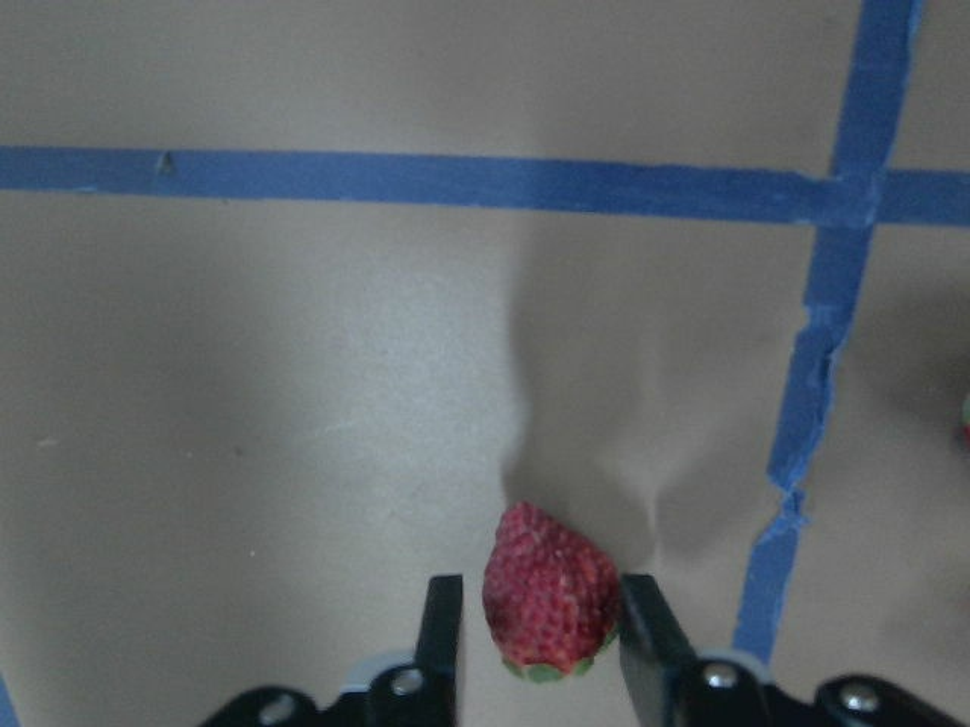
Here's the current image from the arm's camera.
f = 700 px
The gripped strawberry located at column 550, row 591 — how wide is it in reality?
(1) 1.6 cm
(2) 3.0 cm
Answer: 2
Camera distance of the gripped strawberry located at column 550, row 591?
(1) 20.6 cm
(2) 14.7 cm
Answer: 2
